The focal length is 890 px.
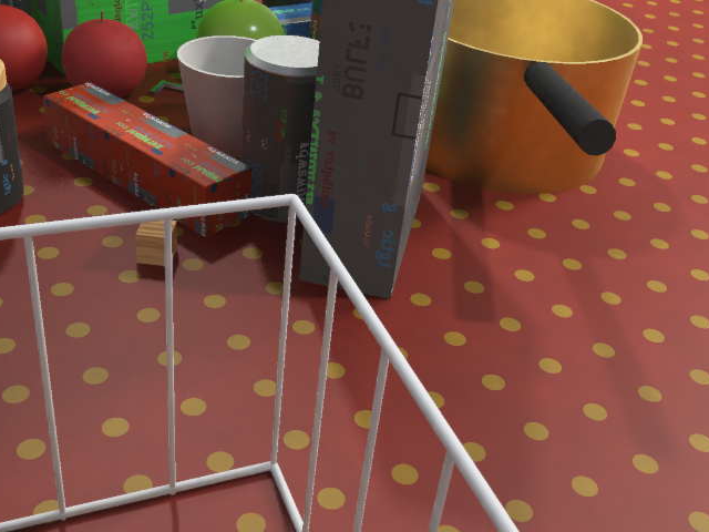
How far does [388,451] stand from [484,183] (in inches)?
12.34

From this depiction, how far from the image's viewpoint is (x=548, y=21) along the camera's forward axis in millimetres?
833

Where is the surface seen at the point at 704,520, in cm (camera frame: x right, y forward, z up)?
(18.2, 46.3, -13.3)

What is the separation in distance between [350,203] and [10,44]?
37.1 cm

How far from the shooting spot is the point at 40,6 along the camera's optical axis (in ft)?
2.698

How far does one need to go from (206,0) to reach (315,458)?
607 millimetres

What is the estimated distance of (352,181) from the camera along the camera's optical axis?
54.8 centimetres

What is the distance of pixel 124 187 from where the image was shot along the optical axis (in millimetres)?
671

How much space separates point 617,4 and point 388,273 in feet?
2.543

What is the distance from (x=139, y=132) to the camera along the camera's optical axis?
2.165 ft

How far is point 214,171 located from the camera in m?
0.624

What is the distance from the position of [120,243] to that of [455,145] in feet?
0.917

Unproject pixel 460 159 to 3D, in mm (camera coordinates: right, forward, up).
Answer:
(86, 724, 87)

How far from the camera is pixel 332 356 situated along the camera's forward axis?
53.9 centimetres

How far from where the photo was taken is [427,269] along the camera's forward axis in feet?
2.053

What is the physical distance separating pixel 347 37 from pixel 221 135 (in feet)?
0.789

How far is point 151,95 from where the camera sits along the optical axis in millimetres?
808

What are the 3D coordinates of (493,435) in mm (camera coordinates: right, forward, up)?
(78, 498, -95)
